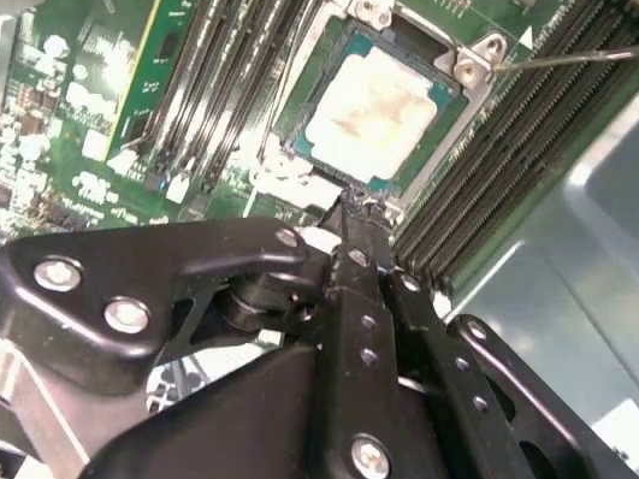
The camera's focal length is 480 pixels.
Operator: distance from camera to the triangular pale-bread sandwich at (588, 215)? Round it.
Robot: triangular pale-bread sandwich not visible
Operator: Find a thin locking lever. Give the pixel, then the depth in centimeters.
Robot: (589, 58), 14 centimetres
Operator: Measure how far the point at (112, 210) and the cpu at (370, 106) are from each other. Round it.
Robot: 13 centimetres
